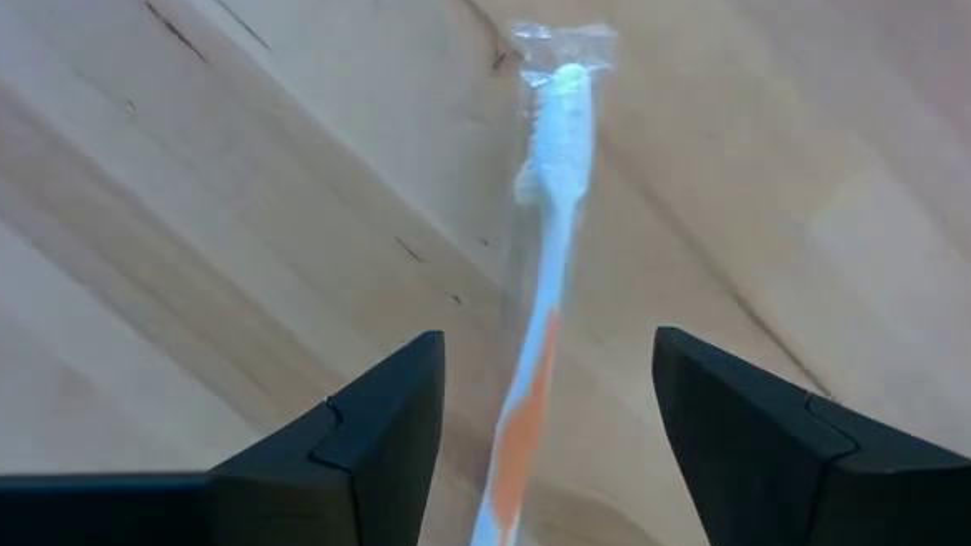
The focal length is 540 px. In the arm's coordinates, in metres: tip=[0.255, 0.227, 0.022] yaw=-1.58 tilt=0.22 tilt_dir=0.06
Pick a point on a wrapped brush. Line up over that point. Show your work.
Wrapped brush: at (537, 303)
Where the gripper would land: (550, 315)
Error right in the image ≈ -0.003 m
Error up in the image ≈ 0.003 m
Image right, in the arm's axes = (cos(yaw), sin(yaw)) = (cos(-1.58), sin(-1.58)) = (-0.009, -1.000)
Image up, in the arm's axes = (-sin(yaw), cos(yaw)) = (1.000, -0.009)
Move = error right · image right + error up · image up = -0.003 · (-0.009, -1.000) + 0.003 · (1.000, -0.009) = (0.003, 0.003) m
New position = tip + move = (0.255, 0.227) + (0.003, 0.003) = (0.258, 0.230) m
Distance to move = √(0.003² + 0.003²) = 0.004 m
Lined up before moving (within 0.02 m)? 0.004 < 0.02, so yes
